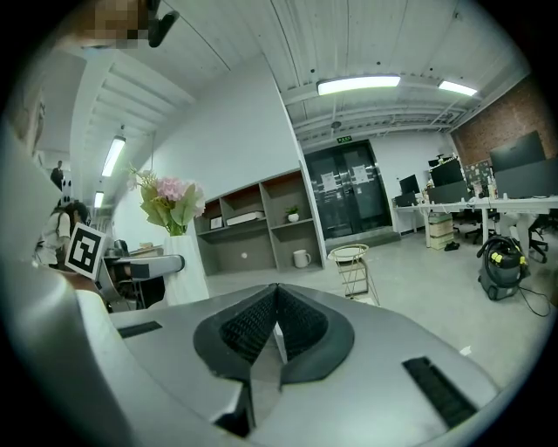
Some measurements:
What depth would a depth sensor at the camera report for pixel [317, 159]? Roughly is fine.
Answer: Around 3.3 metres
What depth would a depth sensor at the camera report for pixel [299, 122]? Roughly is fine.
Answer: Around 2.2 metres
What depth would a depth sensor at the camera report for pixel [211, 283]? Roughly is fine.
Answer: Around 0.8 metres
What depth would a depth sensor at the camera report for pixel [300, 114]? Roughly is fine.
Answer: Around 2.1 metres
